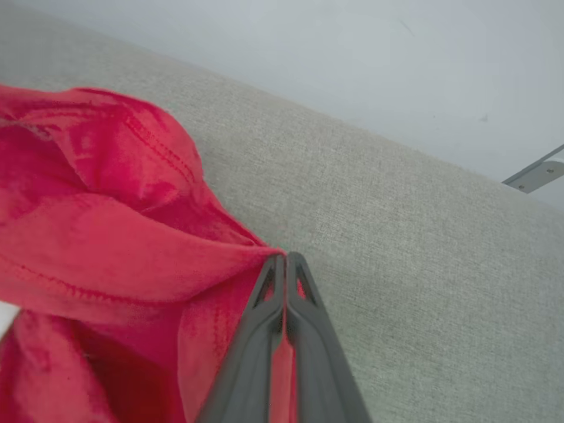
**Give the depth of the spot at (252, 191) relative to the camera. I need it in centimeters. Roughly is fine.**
21 centimeters

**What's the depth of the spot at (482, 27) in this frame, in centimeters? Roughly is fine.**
29 centimeters

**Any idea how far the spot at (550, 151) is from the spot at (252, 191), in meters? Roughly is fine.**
0.43 meters

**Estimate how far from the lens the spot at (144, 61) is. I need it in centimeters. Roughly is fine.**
27 centimeters

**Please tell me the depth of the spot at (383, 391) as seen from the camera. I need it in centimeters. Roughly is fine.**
16 centimeters

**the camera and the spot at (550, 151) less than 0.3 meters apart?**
no

